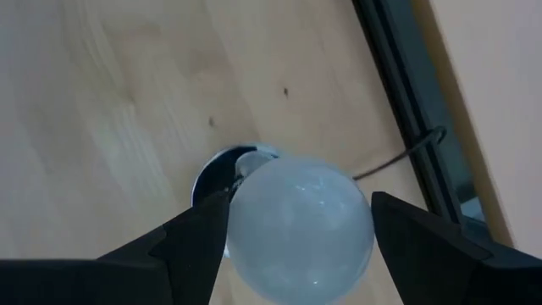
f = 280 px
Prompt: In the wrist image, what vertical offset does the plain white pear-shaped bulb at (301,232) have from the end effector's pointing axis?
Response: 0.5 centimeters down.

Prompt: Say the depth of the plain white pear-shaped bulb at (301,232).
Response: ~9.7 centimeters.

